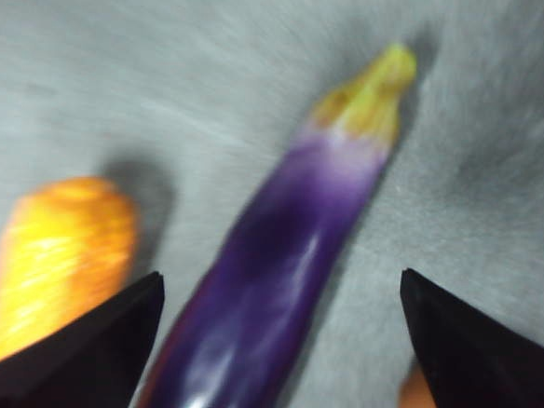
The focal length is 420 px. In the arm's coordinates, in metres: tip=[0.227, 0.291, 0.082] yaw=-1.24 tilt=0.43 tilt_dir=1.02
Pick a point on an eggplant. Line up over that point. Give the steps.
Eggplant: at (275, 278)
Where the gripper would land: (293, 276)
Offset right in the picture ≈ -0.004 m
Offset up in the picture ≈ -0.001 m
Picture right, in the arm's axes = (cos(yaw), sin(yaw)) = (cos(-1.24), sin(-1.24)) = (0.325, -0.946)
Picture up, in the arm's axes = (-sin(yaw), cos(yaw)) = (0.946, 0.325)
Move = offset right * picture right + offset up * picture up = -0.004 * (0.325, -0.946) + (-0.001) * (0.946, 0.325) = (-0.002, 0.003) m
Goal = tip + move = (0.227, 0.291) + (-0.002, 0.003) = (0.225, 0.294) m
Distance to move = sqrt((-0.002)^2 + 0.003^2) = 0.004 m
Lined up before the move (within 0.02 m)? 0.004 < 0.02, so yes
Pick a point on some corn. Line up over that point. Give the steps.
Corn: at (52, 250)
Where the gripper would land: (293, 276)
Offset right in the picture ≈ -0.092 m
Offset up in the picture ≈ 0.002 m
Picture right, in the arm's axes = (cos(yaw), sin(yaw)) = (cos(-1.24), sin(-1.24)) = (0.325, -0.946)
Picture up, in the arm's axes = (-sin(yaw), cos(yaw)) = (0.946, 0.325)
Move = offset right * picture right + offset up * picture up = -0.092 * (0.325, -0.946) + 0.002 * (0.946, 0.325) = (-0.028, 0.088) m
Goal = tip + move = (0.227, 0.291) + (-0.028, 0.088) = (0.199, 0.379) m
Distance to move = sqrt((-0.028)^2 + 0.088^2) = 0.092 m
Lined up before the move (within 0.02 m)? 0.092 >= 0.02, so no
